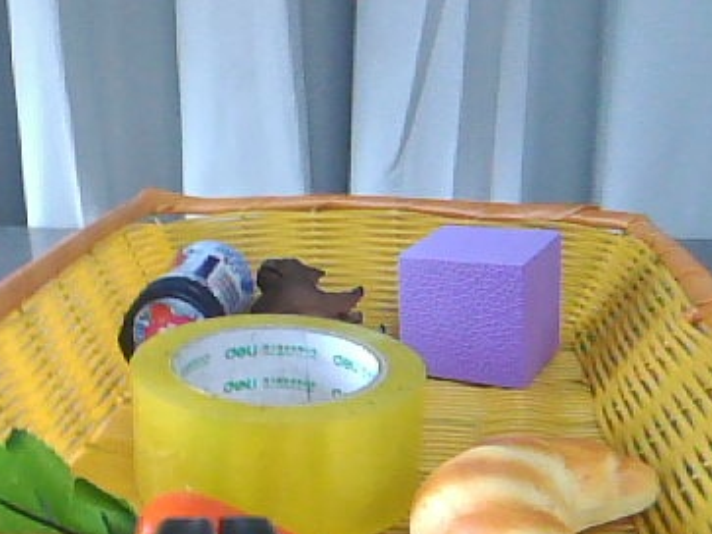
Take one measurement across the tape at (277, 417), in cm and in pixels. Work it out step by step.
Real size ≈ 10.3 cm
Opposite edges: (134, 411), (423, 443)
Size in pixels = √((423 - 134)² + (443 - 411)²) = 291 px
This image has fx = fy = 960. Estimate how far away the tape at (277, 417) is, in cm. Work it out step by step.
Depth = focal length · real size / size in pixels = 960 · 10.3 / 291 = 34.0 cm
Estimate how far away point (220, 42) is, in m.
0.711
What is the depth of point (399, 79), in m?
0.689
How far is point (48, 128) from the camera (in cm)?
76.1
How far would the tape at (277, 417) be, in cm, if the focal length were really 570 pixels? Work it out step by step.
Depth = focal length · real size / size in pixels = 570 · 10.3 / 291 = 20.2 cm
